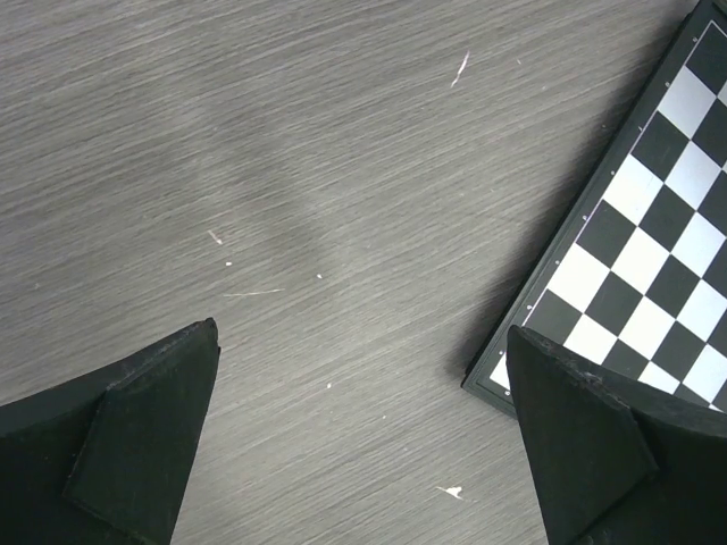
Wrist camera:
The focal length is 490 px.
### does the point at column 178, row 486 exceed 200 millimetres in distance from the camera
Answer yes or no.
No

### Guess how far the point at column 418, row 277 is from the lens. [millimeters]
326 millimetres

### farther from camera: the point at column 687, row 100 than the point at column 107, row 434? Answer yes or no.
Yes

